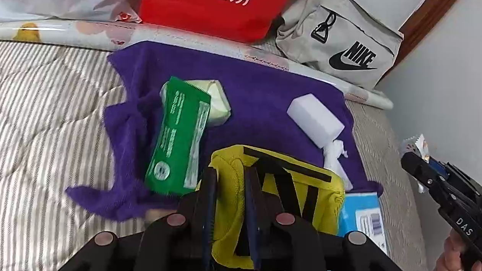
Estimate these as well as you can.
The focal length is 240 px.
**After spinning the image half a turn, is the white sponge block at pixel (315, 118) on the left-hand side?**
Yes

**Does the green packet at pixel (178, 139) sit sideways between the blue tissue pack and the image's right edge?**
No

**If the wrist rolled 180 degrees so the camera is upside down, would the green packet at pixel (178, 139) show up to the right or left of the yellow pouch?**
Right

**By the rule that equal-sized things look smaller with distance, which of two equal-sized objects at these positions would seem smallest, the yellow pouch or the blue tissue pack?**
The blue tissue pack

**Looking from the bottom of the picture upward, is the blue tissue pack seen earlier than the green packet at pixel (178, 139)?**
Yes

